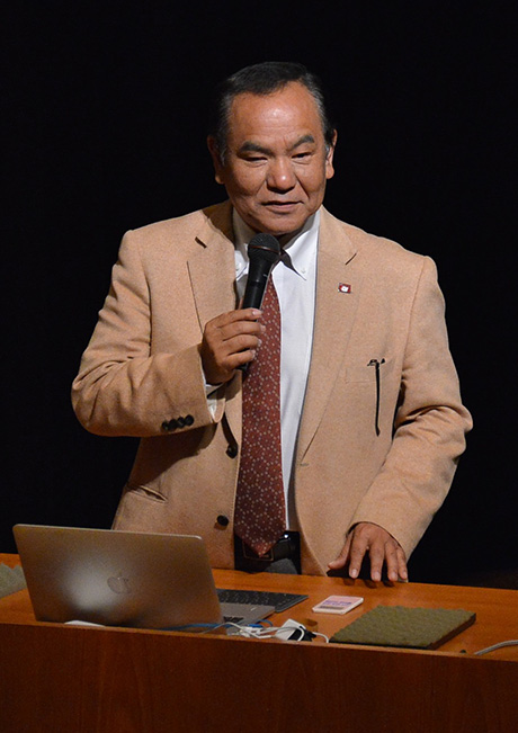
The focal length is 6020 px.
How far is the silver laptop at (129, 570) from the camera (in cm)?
769.7
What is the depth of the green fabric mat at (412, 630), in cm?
774.1
